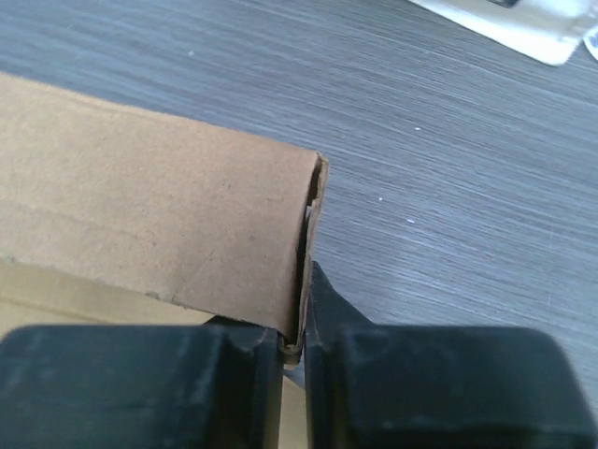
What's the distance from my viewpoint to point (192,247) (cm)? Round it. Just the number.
9
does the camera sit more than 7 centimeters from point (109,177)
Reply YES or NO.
YES
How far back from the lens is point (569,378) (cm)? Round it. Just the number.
3
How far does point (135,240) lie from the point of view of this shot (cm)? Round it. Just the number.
9
